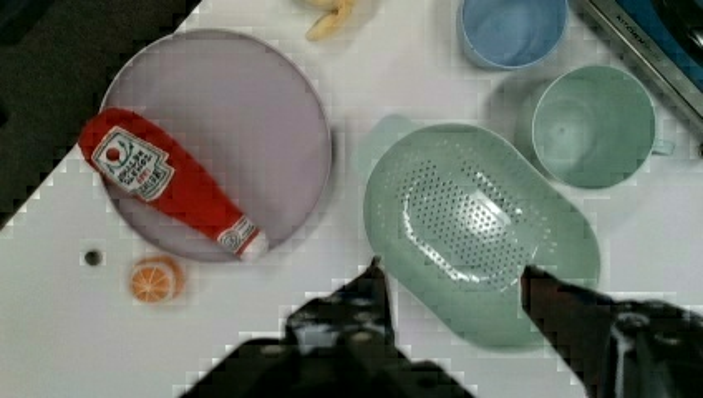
Any idea how far the point at column 458, row 349 is from the point at column 455, row 274? Use meters. Tell me briefly.
Answer:
The distance is about 0.107 metres.
How far is the point at column 455, row 274 from me, looking through this camera? Use meters. Tell me briefly.
Answer:
Roughly 0.524 metres.
Report the point-to-point distance between the point at column 387, row 193 and the point at column 622, row 319. Use meters. Tell me briefly.
Answer:
The distance is about 0.397 metres.
Depth of the point at column 387, row 193 from the viewer? Use meters. Tell me briefly.
Answer:
About 0.518 metres from the camera.
